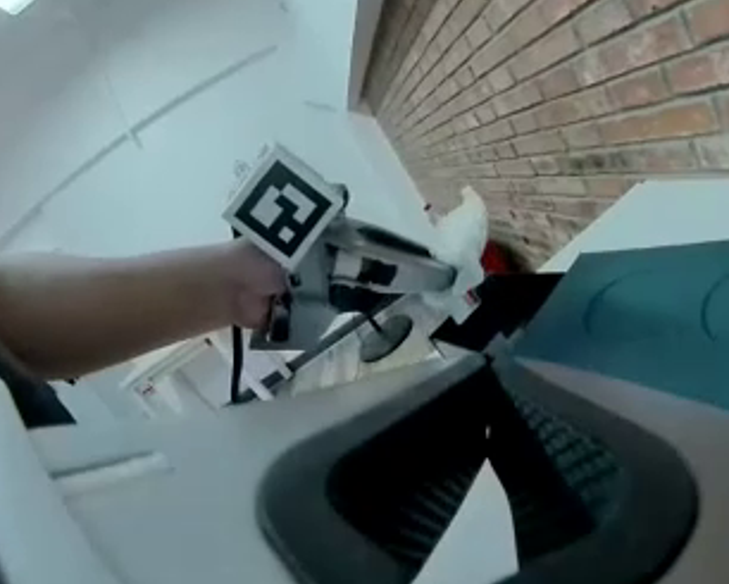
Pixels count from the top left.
**What's the camera depth reading for the spot at pixel column 253, row 215 in millimeters? Roughly is fine. Format: JSON**
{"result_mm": 265}

**Say the depth of the box seen at column 715, row 318. Give it in millimeters. Roughly is fine. Format: JSON**
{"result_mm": 161}

**At what distance from the camera does the spot at pixel column 206, row 189 appear in millimeters? Roughly is fine. Format: JSON**
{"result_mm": 2658}

**Taking 500 mm as the threshold, is the spot at pixel column 463, row 44 beyond it from the camera? Format: JSON**
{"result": true}

**Looking at this photo, what's the depth of the spot at pixel column 189, row 268 in millimeters? Roughly is fine. Format: JSON**
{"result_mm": 291}

**Give an estimate of the distance between the box seen at column 715, row 318 and the spot at pixel column 182, row 370. Give it in millimeters. Roughly is fine. Format: JSON**
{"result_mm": 3350}

